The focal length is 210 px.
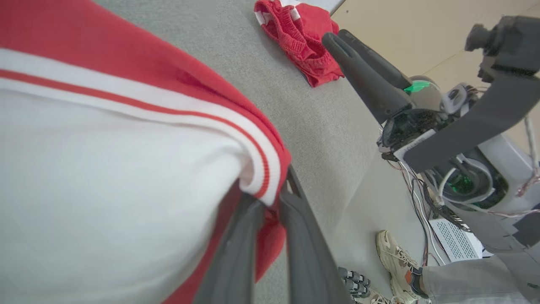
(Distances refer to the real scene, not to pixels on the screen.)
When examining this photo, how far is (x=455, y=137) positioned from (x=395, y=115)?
3.7 centimetres

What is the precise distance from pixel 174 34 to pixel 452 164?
28.0 centimetres

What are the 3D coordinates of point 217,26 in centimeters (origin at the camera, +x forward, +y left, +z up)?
(26.9, 6.7, 15.7)

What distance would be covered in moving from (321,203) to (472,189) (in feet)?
0.489

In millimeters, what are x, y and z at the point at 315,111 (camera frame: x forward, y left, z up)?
(322, -75, 53)

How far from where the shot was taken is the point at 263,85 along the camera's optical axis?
27.1 centimetres

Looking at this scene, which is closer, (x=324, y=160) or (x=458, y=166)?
(x=458, y=166)

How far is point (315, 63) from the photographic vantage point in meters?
0.305

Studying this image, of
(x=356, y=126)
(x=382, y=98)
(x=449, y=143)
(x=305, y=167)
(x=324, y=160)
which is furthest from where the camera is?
(x=356, y=126)

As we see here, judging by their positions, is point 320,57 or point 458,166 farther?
point 320,57

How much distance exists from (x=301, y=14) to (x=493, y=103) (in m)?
0.309

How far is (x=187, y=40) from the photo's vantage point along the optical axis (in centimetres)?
22.8

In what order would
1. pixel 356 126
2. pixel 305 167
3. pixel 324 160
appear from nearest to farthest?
pixel 305 167 → pixel 324 160 → pixel 356 126

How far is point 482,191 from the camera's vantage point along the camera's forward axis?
0.136 m

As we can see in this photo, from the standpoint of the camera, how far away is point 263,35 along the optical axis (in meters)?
0.323

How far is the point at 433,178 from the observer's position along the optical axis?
0.492 feet

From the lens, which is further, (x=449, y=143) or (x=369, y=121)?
(x=369, y=121)

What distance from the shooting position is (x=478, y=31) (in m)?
0.132

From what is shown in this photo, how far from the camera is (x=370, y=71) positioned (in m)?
0.145

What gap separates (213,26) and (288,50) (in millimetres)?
104

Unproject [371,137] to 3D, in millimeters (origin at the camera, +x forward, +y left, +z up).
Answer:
(400, -201, 16)

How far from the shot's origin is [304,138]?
0.284 meters

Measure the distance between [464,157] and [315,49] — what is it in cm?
23.9
